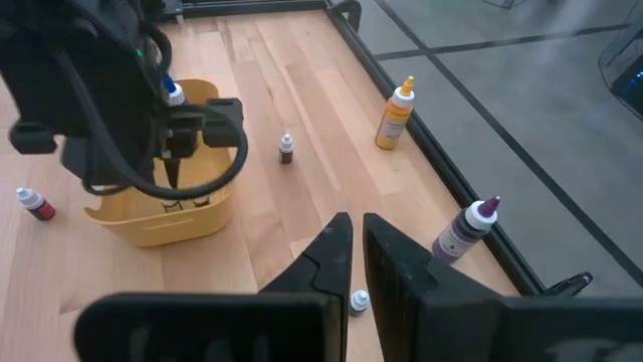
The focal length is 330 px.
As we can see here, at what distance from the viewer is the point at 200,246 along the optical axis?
1.218ft

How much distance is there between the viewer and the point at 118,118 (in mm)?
190

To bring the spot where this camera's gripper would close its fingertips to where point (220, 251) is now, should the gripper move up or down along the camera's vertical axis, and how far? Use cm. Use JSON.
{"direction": "down", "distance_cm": 6.2}

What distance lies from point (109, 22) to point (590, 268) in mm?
1770

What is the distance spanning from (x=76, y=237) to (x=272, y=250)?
0.217 metres

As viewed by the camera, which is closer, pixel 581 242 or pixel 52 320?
pixel 52 320

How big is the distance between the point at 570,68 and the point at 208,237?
9.493 ft

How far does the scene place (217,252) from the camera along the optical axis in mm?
369

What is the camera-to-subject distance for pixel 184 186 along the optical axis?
1.358 ft

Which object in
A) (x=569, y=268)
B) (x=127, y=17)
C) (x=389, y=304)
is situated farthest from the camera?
(x=569, y=268)

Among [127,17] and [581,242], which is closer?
[127,17]

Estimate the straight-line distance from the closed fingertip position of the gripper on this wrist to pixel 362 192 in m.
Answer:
0.339

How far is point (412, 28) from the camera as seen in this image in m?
2.466

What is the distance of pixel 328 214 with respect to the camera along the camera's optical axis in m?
0.417

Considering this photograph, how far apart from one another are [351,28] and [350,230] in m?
0.674

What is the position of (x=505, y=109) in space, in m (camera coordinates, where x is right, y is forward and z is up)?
(1.122, 1.955, 0.430)

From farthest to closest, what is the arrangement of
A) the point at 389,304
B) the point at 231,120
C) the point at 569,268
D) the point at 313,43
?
the point at 569,268, the point at 313,43, the point at 231,120, the point at 389,304

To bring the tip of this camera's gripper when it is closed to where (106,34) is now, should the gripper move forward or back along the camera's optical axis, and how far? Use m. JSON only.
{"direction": "forward", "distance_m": 0.049}

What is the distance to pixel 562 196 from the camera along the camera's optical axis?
1576mm

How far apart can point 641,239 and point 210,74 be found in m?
1.937

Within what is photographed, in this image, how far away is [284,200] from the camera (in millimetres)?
422

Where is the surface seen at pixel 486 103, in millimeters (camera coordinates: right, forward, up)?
(1017, 1978, 471)

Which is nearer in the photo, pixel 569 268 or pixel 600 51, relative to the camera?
pixel 569 268

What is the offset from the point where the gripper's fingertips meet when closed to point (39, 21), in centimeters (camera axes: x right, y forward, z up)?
(-13.6, 3.7, 9.0)

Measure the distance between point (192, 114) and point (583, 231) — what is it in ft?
5.824

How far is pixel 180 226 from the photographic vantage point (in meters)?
0.334

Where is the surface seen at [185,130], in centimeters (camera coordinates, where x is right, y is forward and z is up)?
(-12.1, 29.4, 4.5)
